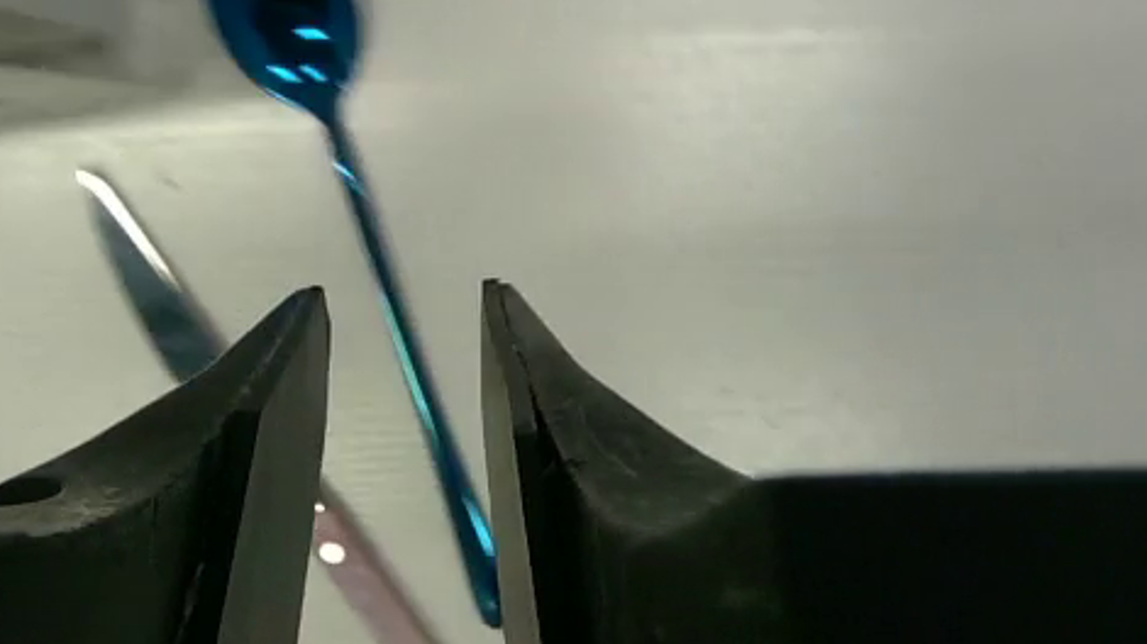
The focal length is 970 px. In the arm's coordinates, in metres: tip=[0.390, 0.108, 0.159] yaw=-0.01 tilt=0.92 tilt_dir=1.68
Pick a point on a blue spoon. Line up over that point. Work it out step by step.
Blue spoon: pixel (281, 6)
Going straight down, the gripper lands at: (496, 266)
Offset right in the image ≈ -0.057 m
Offset up in the image ≈ 0.074 m
Image right, in the arm's axes = (cos(yaw), sin(yaw)) = (cos(-0.01), sin(-0.01)) = (1.000, -0.010)
Image up, in the arm's axes = (-sin(yaw), cos(yaw)) = (0.010, 1.000)
Move = offset right × image right + offset up × image up = -0.057 × (1.000, -0.010) + 0.074 × (0.010, 1.000) = (-0.056, 0.075) m
Target = tip + move = (0.390, 0.108) + (-0.056, 0.075) = (0.334, 0.183) m
Length of the move = √((-0.056)² + 0.075²) = 0.094 m
Lined up already (within 0.02 m)? 0.094 ≥ 0.02, so no
